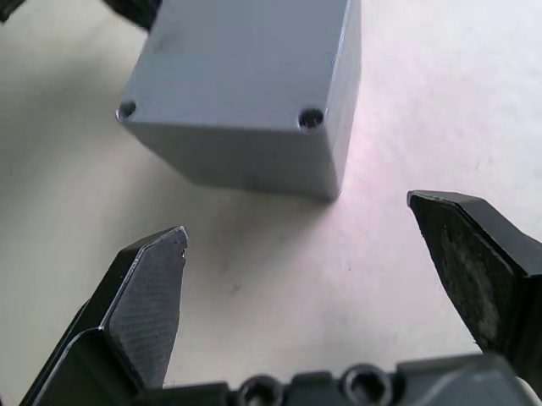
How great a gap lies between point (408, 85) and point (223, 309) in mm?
137

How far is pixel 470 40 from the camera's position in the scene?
164 millimetres

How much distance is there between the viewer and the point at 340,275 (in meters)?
0.138

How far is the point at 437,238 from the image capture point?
3.51 inches

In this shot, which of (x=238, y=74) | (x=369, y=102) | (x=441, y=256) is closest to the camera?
(x=441, y=256)

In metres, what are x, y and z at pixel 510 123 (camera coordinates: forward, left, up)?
(0.145, -0.106, 0.033)

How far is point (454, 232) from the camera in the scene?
79 mm

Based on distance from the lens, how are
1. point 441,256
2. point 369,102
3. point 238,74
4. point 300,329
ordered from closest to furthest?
1. point 441,256
2. point 238,74
3. point 300,329
4. point 369,102

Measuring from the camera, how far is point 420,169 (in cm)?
14.7

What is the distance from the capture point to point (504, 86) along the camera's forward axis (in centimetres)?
15.2

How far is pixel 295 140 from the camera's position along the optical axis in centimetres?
10.4

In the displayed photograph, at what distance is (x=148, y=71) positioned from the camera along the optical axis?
0.395 ft

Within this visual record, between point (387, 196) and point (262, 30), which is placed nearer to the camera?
point (262, 30)

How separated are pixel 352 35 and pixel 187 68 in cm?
6.2

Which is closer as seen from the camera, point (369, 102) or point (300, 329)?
point (300, 329)

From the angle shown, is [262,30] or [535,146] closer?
[262,30]

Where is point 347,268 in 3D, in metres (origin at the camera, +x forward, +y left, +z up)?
(0.138, -0.032, -0.029)

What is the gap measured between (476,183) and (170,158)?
0.130m

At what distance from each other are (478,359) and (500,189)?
11.0cm

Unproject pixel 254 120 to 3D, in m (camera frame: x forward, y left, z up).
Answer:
(0.103, 0.005, 0.024)

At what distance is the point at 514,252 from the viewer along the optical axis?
0.062 metres

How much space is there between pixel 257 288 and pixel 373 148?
8.3cm

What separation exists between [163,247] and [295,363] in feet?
0.248
